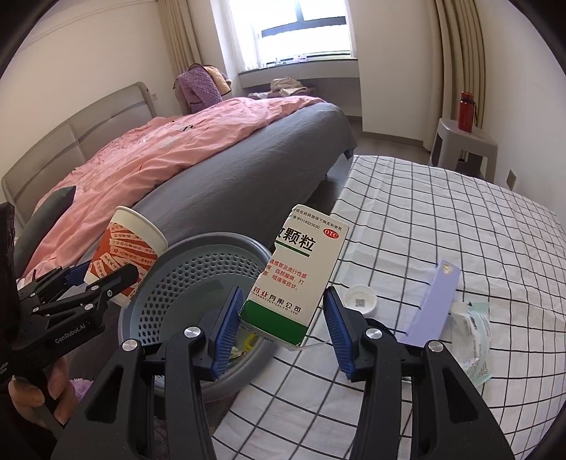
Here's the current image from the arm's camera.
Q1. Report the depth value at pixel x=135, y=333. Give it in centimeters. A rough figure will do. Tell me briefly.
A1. Approximately 25 cm.

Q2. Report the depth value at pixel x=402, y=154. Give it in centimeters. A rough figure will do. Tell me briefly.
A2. Approximately 142 cm.

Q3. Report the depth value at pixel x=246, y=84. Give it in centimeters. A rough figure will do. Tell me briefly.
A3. Approximately 209 cm.

